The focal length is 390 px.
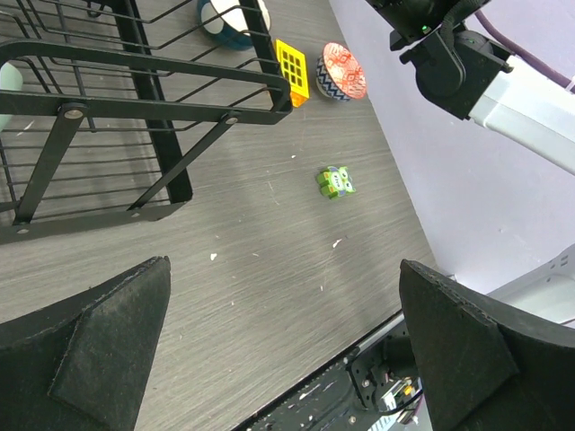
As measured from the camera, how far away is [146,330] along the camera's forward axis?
0.12m

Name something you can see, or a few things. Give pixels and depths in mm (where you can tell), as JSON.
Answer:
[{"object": "teal-and-white bowl", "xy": [233, 16]}, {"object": "yellow block", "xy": [292, 66], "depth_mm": 661}]

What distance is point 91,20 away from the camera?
0.47 m

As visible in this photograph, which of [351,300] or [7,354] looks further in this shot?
[351,300]

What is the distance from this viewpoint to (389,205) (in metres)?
0.78

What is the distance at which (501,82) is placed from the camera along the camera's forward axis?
0.33 meters

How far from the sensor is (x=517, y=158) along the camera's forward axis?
2.327 ft

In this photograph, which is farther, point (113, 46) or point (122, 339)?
point (113, 46)

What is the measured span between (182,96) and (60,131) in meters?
0.35

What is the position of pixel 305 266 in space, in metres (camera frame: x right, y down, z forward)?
(0.028, 0.076, 0.579)

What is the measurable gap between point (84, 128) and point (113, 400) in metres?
0.39

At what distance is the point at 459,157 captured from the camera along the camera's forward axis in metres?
0.78

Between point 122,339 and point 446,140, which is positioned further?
point 446,140

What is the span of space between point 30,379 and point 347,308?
1.860 feet

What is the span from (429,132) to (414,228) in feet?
0.67

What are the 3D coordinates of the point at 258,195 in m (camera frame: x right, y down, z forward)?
(-0.042, -0.029, 0.565)

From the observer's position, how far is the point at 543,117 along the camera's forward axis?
1.079 ft

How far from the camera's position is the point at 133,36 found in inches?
17.70
